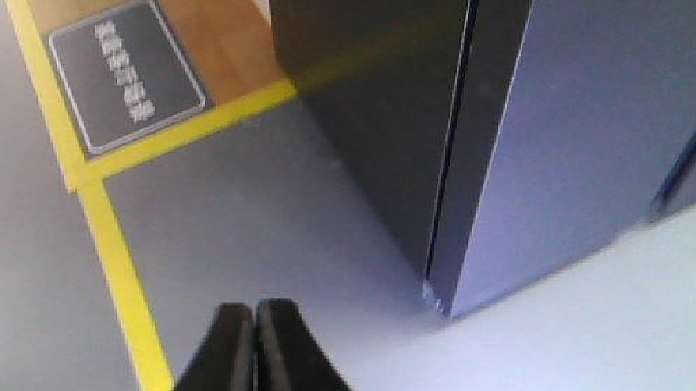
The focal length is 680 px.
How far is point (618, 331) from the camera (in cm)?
108.3
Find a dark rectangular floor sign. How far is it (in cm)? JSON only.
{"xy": [131, 81], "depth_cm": 153.2}
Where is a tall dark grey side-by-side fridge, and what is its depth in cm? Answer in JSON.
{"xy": [493, 28], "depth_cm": 63.6}
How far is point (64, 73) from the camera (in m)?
1.581
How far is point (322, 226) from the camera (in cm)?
125.9
